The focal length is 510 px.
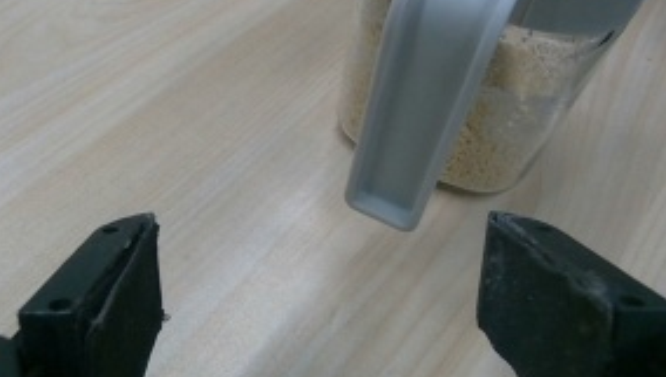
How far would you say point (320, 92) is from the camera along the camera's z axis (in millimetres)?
211

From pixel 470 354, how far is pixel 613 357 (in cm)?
8.5

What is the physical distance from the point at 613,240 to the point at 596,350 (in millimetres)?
125

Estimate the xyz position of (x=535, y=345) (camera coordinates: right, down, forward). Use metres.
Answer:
(0.032, 0.025, 0.084)

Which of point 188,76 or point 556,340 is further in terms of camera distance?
point 188,76

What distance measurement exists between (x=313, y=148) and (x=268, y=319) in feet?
0.228

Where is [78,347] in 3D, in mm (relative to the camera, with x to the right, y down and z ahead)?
(-33, 21, 62)

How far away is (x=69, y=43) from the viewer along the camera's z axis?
0.214 m

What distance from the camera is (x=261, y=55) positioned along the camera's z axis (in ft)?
0.725

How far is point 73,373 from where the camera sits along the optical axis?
6.2 cm

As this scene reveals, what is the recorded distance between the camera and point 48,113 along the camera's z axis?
0.616 feet

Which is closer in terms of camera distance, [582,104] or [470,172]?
[470,172]

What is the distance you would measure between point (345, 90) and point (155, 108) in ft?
0.246

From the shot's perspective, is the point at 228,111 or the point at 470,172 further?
the point at 228,111

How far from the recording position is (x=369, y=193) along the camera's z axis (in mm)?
146

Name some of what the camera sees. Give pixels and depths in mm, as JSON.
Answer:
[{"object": "jar", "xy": [488, 57], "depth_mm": 111}]

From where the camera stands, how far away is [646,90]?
0.763 feet

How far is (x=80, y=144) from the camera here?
0.593 feet
